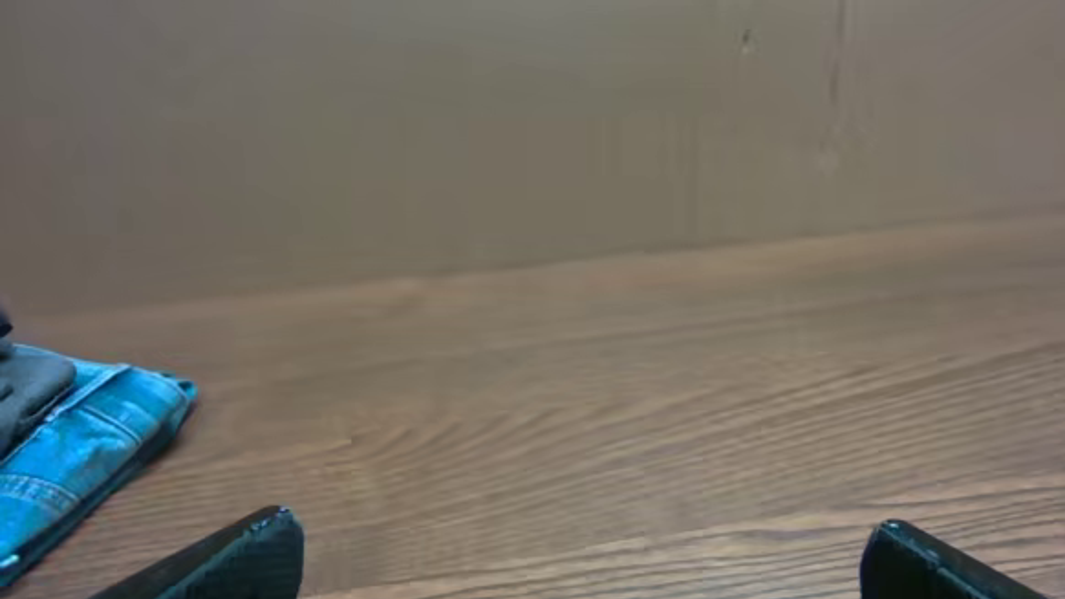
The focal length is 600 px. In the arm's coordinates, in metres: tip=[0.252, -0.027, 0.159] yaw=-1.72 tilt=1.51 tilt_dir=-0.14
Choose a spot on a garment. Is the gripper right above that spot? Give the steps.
Garment: at (119, 413)
Going straight down, the gripper lands: below the picture
Gap right in the picture ≈ -0.279 m
Gap up in the picture ≈ 0.209 m
Picture right, in the arm's axes = (cos(yaw), sin(yaw)) = (cos(-1.72), sin(-1.72)) = (-0.149, -0.989)
Picture up, in the arm's axes = (-sin(yaw), cos(yaw)) = (0.989, -0.149)
Move = gap right × picture right + gap up × picture up = -0.279 × (-0.149, -0.989) + 0.209 × (0.989, -0.149) = (0.248, 0.245) m
New position = tip + move = (0.252, -0.027) + (0.248, 0.245) = (0.500, 0.218) m
Distance to move = √(0.248² + 0.245²) = 0.349 m
Lined up (within 0.02 m)? 0.349 ≥ 0.02, so no
